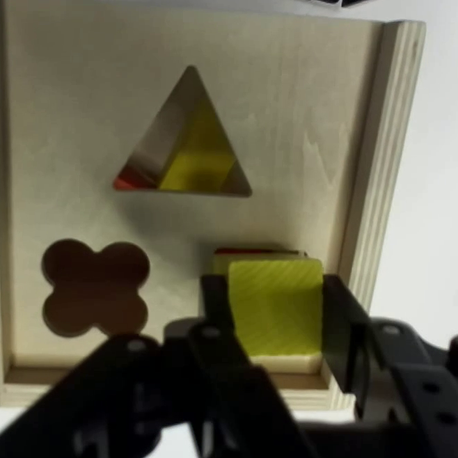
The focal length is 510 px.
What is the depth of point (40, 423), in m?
0.094
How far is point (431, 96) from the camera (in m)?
0.307
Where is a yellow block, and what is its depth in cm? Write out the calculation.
Pixel: (275, 287)
Opposite edges: (275, 260), (277, 355)
Size in the image = √((277 − 275)² + (355 − 260)²) = 95 px
Physical size ≈ 3.0 cm
Distance from the camera = focal length × physical size ÷ size in the image = 510 × 3.0 ÷ 95 = 16.1 cm
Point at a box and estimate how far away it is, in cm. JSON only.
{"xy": [74, 65], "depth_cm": 16.1}
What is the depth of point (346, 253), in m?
0.187
